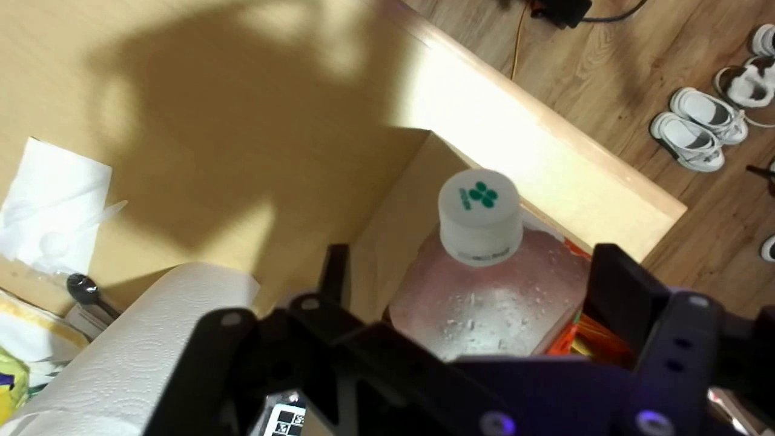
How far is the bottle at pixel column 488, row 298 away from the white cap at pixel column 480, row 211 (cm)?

Approximately 3.5cm.

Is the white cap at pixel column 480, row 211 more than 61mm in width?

No.

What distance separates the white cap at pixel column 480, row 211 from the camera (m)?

Approximately 0.163m.

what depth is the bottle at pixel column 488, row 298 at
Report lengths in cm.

Approximately 17.2cm.

